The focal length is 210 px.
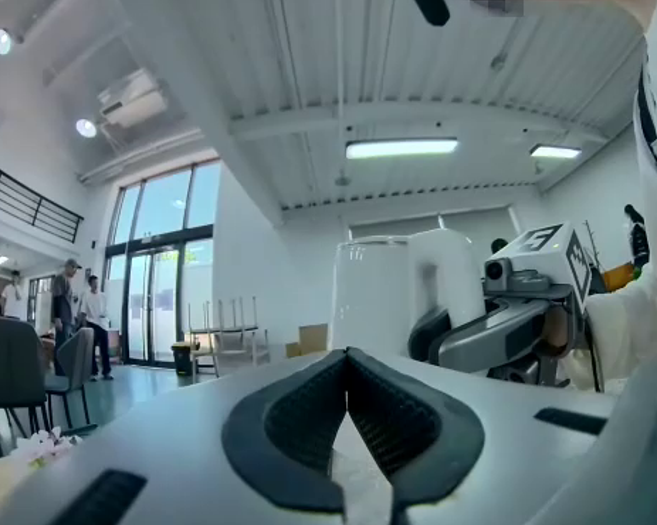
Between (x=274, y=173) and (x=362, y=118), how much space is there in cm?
143.3

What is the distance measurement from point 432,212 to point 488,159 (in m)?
1.386

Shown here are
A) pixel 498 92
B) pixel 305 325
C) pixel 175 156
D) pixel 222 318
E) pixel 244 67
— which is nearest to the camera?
pixel 244 67

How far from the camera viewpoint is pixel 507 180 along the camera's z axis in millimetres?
3435

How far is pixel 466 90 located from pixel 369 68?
1.091m

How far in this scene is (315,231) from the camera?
145.28 inches

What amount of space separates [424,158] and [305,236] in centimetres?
227.9

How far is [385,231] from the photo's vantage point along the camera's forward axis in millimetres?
3831

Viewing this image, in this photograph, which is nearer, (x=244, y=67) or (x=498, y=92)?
(x=244, y=67)

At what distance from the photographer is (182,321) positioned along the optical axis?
3.518m

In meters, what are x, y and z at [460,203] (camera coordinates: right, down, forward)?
(2.637, -1.147, 3.758)

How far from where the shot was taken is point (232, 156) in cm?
192.4

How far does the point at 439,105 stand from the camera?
174.5cm

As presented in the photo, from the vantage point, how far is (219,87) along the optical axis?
1387mm

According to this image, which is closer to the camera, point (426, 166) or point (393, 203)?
point (426, 166)

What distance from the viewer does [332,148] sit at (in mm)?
2392

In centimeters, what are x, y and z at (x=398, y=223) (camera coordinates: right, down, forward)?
(130.2, -72.3, 384.8)

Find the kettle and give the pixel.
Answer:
(396, 291)
